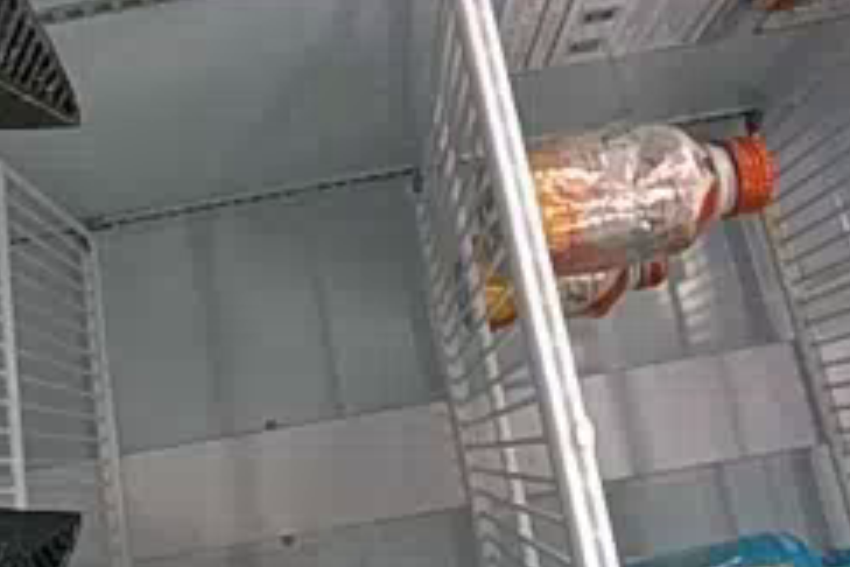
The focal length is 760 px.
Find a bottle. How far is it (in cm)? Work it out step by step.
Position in the image: (638, 187)
Edges: (646, 129), (667, 253)
Span in the image = sqrt((667 - 646)^2 + (253 - 129)^2) = 126 px
Real span ≈ 5.7 cm
Depth = focal length * real span / span in the image = 760 * 5.7 / 126 = 34.4 cm
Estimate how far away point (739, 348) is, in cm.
60.4
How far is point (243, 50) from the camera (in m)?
0.418
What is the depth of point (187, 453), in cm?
61.0
